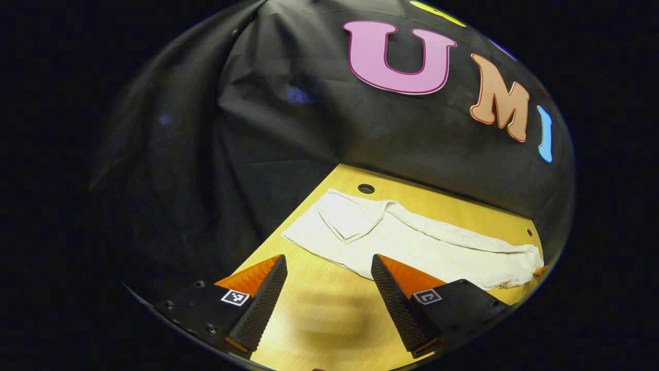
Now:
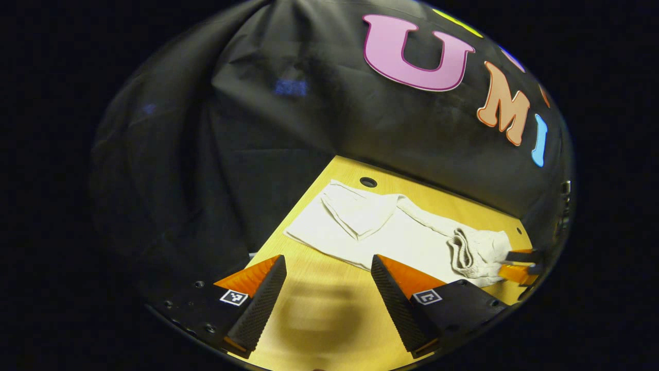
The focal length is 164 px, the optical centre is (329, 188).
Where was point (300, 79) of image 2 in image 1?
[296, 95]
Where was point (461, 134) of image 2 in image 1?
[457, 134]
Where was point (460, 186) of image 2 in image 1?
[463, 188]
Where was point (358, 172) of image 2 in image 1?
[358, 180]
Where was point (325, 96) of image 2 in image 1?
[321, 110]
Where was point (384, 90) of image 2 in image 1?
[374, 99]
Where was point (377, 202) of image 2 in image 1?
[369, 208]
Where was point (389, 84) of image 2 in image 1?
[377, 92]
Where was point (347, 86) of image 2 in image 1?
[339, 98]
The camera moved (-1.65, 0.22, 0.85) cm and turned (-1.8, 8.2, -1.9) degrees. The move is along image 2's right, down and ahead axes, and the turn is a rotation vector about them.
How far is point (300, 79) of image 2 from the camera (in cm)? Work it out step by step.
Same point in image 1: (296, 95)
Lens distortion: too large to triangulate
Estimated depth ≈ 8.8 cm
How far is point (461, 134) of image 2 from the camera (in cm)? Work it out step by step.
Same point in image 1: (457, 134)
Lens distortion: too large to triangulate
Estimated depth ≈ 7.9 cm
